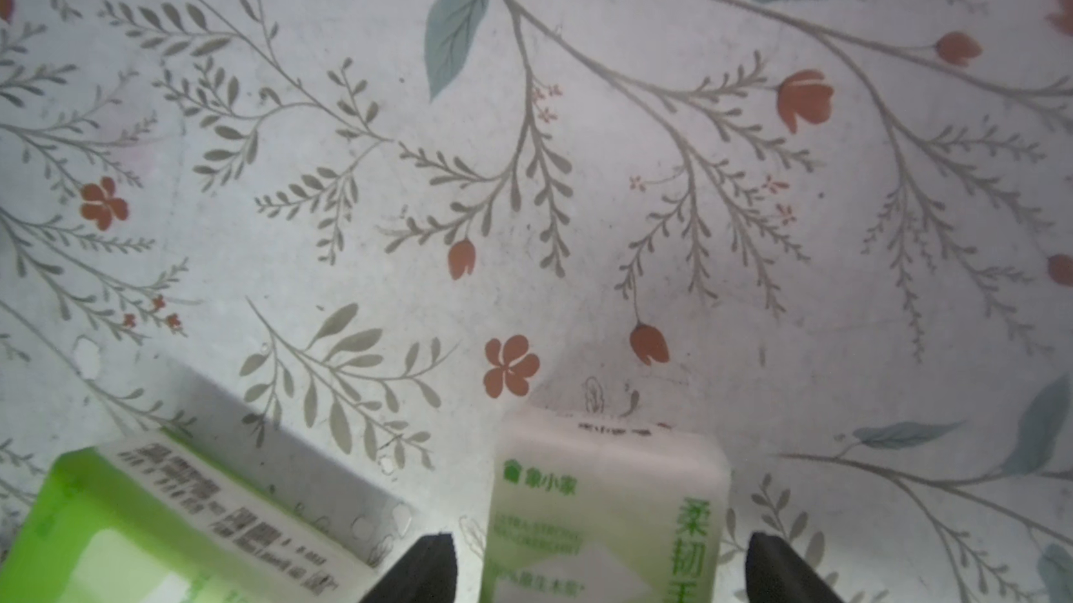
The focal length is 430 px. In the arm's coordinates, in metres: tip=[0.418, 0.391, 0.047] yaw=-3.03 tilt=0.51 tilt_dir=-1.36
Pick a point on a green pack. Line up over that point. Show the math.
Green pack: at (597, 560)
Where the gripper would land: (601, 563)
Error right in the image ≈ -0.001 m
Error up in the image ≈ 0.002 m
Image right, in the arm's axes = (cos(yaw), sin(yaw)) = (cos(-3.03), sin(-3.03)) = (-0.994, -0.111)
Image up, in the arm's axes = (-sin(yaw), cos(yaw)) = (0.111, -0.994)
Move = error right · image right + error up · image up = -0.001 · (-0.994, -0.111) + 0.002 · (0.111, -0.994) = (0.001, -0.002) m
Goal = tip + move = (0.418, 0.391) + (0.001, -0.002) = (0.419, 0.389) m
Length of the move = √(0.001² + (-0.002)²) = 0.002 m
Lined up before the move (within 0.02 m)? 0.002 < 0.02, so yes
